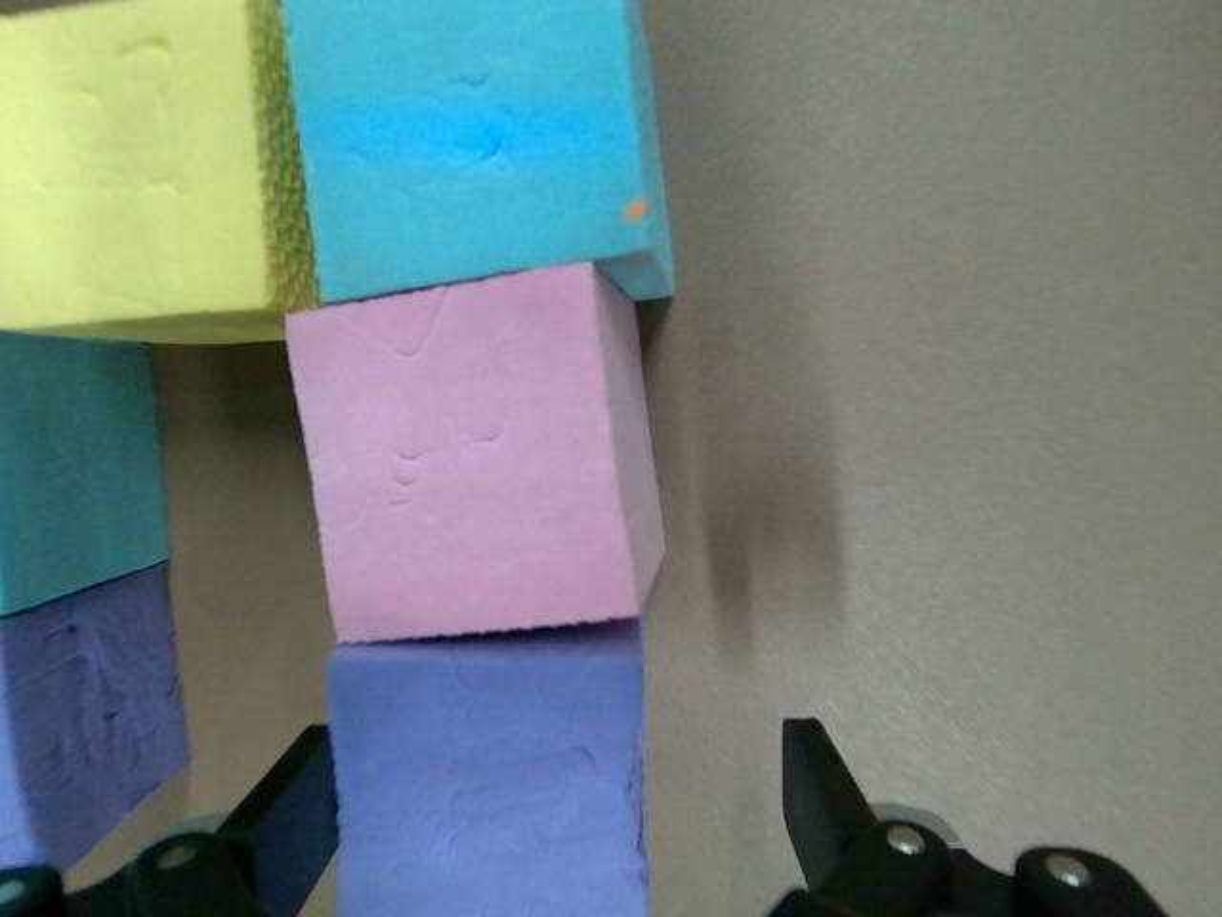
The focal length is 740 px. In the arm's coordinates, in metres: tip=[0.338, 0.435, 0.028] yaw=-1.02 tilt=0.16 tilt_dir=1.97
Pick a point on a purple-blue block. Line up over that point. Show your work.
Purple-blue block: pixel (489, 749)
Going straight down, the gripper lands at: (566, 730)
Gap right in the picture ≈ -0.007 m
Gap up in the picture ≈ 0.011 m (as if seen from straight overhead; perspective puts the point's pixel below the landing spot)
Picture right, in the arm's axes = (cos(yaw), sin(yaw)) = (cos(-1.02), sin(-1.02)) = (0.523, -0.852)
Picture up, in the arm's axes = (-sin(yaw), cos(yaw)) = (0.852, 0.523)
Move = gap right * picture right + gap up * picture up = -0.007 * (0.523, -0.852) + 0.011 * (0.852, 0.523) = (0.006, 0.012) m
Target = tip + move = (0.338, 0.435) + (0.006, 0.012) = (0.344, 0.447) m
Distance to move = sqrt(0.006^2 + 0.012^2) = 0.013 m
Lined up to begin with (within 0.02 m)? 0.013 < 0.02, so yes
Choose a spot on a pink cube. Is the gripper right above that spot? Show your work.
Pink cube: pixel (478, 421)
Going straight down, the gripper lands at: (566, 730)
Gap right in the picture ≈ -0.009 m
Gap up in the picture ≈ 0.070 m
Picture right, in the arm's axes = (cos(yaw), sin(yaw)) = (cos(-1.02), sin(-1.02)) = (0.523, -0.852)
Picture up, in the arm's axes = (-sin(yaw), cos(yaw)) = (0.852, 0.523)
Move = gap right * picture right + gap up * picture up = -0.009 * (0.523, -0.852) + 0.070 * (0.852, 0.523) = (0.055, 0.044) m
Target = tip + move = (0.338, 0.435) + (0.055, 0.044) = (0.393, 0.479) m
Distance to move = sqrt(0.055^2 + 0.044^2) = 0.070 m
Lined up (within 0.02 m)? 0.070 >= 0.02, so no
